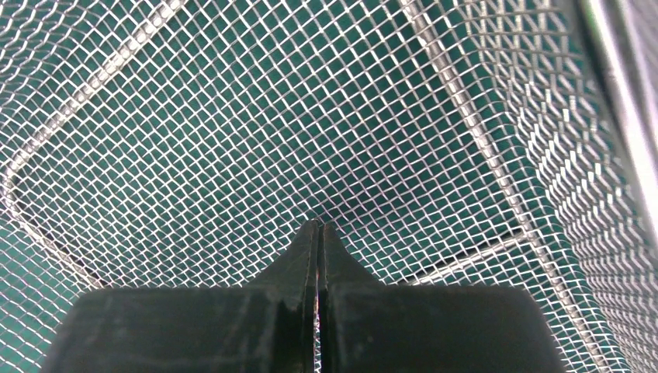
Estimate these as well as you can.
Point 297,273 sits 88 millimeters from the camera.
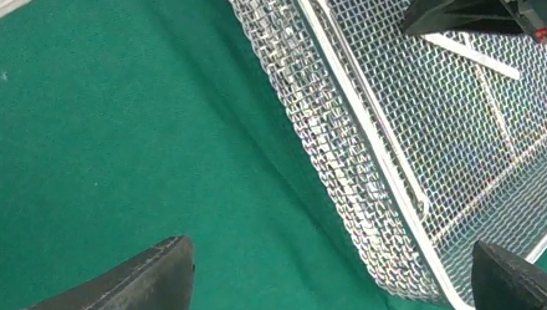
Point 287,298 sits 287 millimeters from the camera.
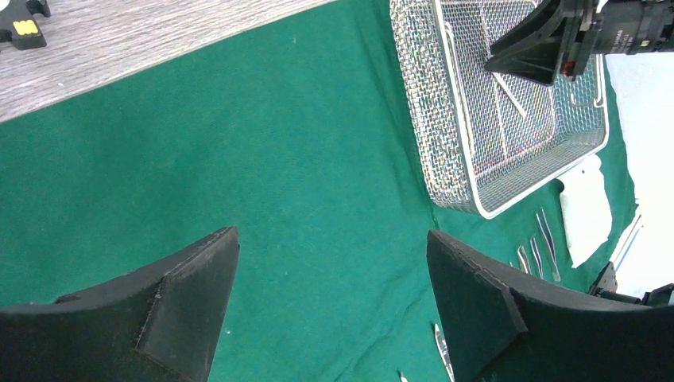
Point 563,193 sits 550 millimeters from the camera.
